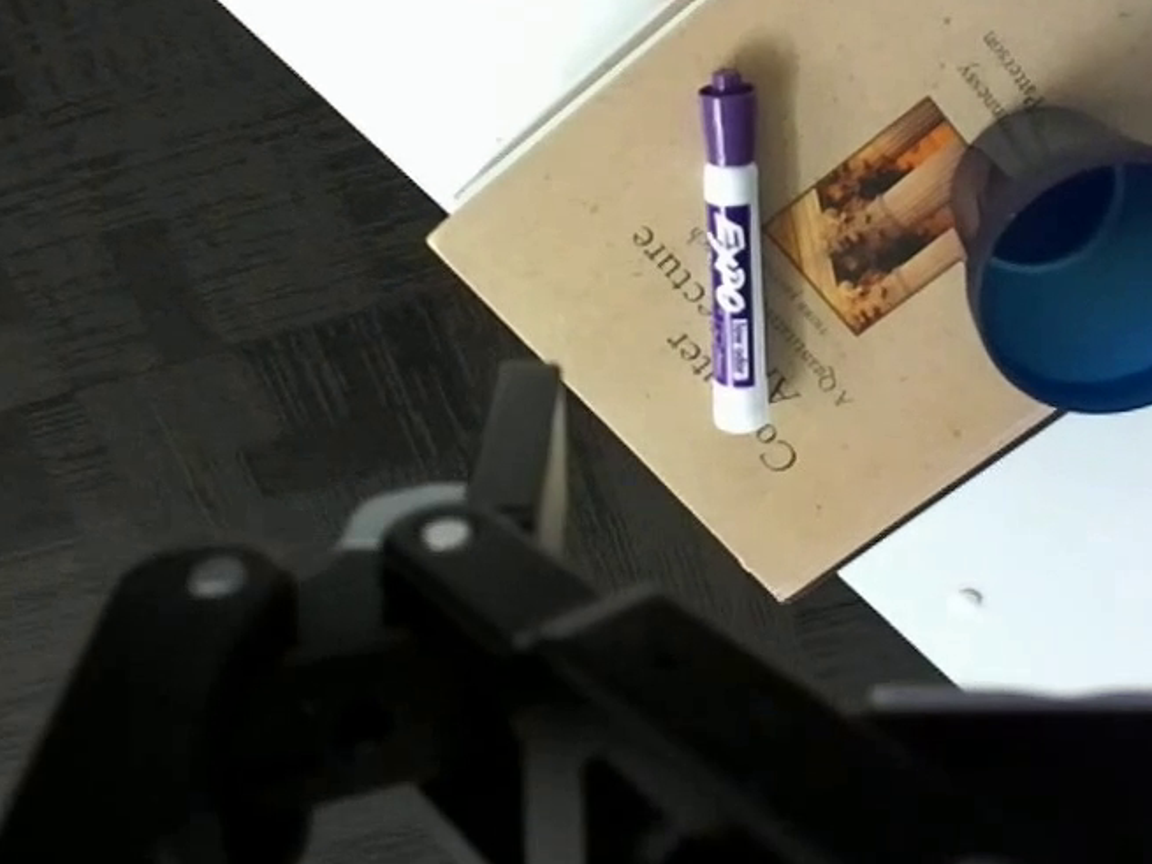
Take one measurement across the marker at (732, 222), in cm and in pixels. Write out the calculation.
Physical size: about 12.3 cm
Endpoints: (726, 69), (742, 435)
Size in pixels = sqrt((742 - 726)^2 + (435 - 69)^2) = 366 px
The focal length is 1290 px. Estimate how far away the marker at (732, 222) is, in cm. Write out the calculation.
Distance from the camera = focal length * physical size / size in pixels = 1290 * 12.3 / 366 = 43.4 cm
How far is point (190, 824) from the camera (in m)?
0.08
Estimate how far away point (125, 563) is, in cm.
133.7
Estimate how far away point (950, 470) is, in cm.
46.1
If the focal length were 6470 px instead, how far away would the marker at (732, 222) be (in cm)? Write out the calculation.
Distance from the camera = focal length * physical size / size in pixels = 6470 * 12.3 / 366 = 217.4 cm
